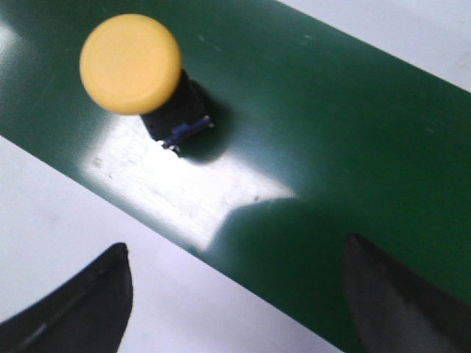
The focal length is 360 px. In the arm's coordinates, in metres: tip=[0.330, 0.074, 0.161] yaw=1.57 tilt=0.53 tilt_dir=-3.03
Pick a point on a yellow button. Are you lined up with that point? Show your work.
Yellow button: pixel (129, 56)
Going straight down, the gripper lands at: (251, 252)
Offset right in the image ≈ -0.038 m
Offset up in the image ≈ 0.073 m
Image right, in the arm's axes = (cos(yaw), sin(yaw)) = (cos(1.57), sin(1.57)) = (0.001, 1.000)
Image up, in the arm's axes = (-sin(yaw), cos(yaw)) = (-1.000, 0.001)
Move = offset right × image right + offset up × image up = -0.038 × (0.001, 1.000) + 0.073 × (-1.000, 0.001) = (-0.073, -0.038) m
Goal = tip + move = (0.330, 0.074) + (-0.073, -0.038) = (0.257, 0.036) m
Length of the move = √((-0.073)² + (-0.038)²) = 0.082 m
Lined up (within 0.02 m)? 0.082 ≥ 0.02, so no
